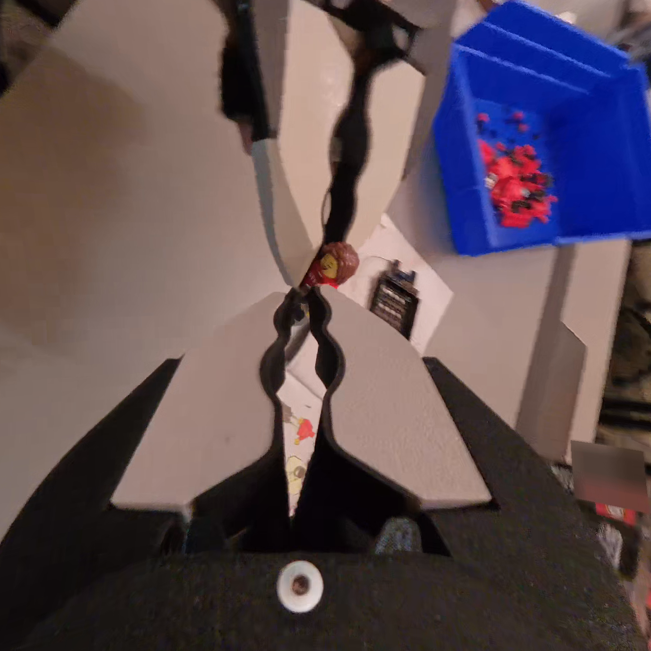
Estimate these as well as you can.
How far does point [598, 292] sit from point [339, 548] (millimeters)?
697 mm
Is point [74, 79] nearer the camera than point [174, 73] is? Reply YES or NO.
YES
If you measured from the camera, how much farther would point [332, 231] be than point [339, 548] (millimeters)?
78 mm
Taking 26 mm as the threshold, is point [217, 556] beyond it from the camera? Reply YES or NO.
YES
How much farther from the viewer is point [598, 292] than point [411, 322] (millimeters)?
239 mm
